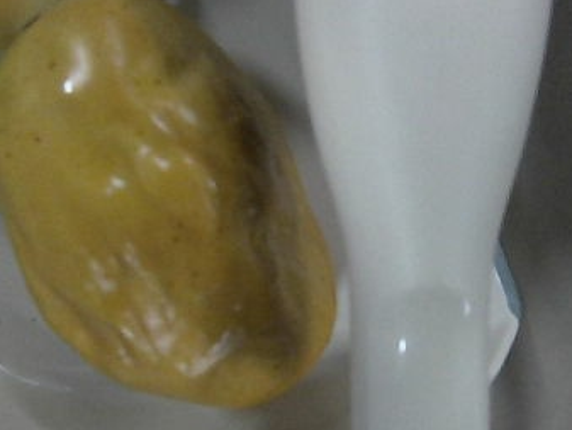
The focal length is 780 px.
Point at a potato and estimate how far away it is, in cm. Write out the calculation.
Position in the image: (172, 252)
Edge pixels: (18, 256), (289, 151)
Span in the image = sqrt((289 - 18)**2 + (256 - 151)**2) = 291 px
Actual span ~ 6.4 cm
Depth = focal length * actual span / span in the image = 780 * 6.4 / 291 = 17.2 cm
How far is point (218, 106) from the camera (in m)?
0.153
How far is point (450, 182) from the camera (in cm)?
12.2
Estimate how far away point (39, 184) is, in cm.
16.4
